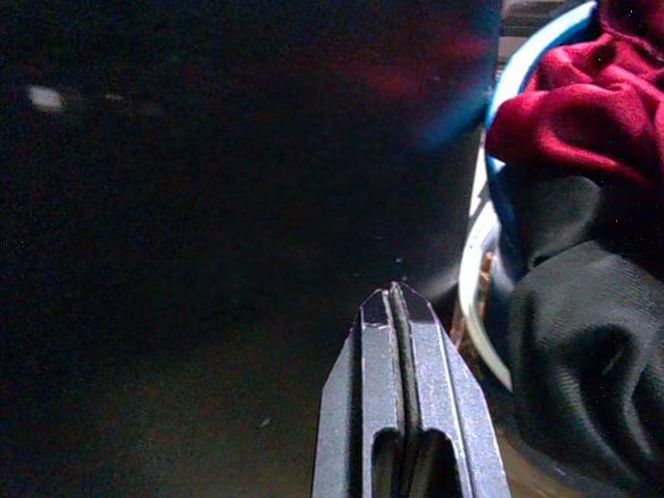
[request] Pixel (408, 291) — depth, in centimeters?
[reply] About 9.6 cm.
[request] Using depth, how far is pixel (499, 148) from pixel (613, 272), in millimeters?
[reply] I'd say 105 mm.
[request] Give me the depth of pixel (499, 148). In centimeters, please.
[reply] Somewhere near 24.1 cm.
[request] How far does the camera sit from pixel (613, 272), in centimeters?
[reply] It's roughly 16.0 cm from the lens.
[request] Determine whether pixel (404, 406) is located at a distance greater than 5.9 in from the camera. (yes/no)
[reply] no
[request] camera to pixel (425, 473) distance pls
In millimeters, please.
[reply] About 72 mm.
